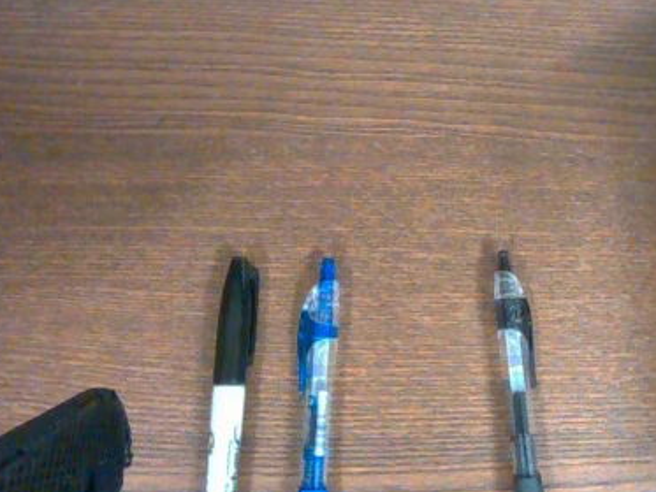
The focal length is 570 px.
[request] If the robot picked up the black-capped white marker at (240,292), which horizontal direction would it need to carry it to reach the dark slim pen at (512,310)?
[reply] right
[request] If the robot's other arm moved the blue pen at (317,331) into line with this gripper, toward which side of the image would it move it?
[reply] right
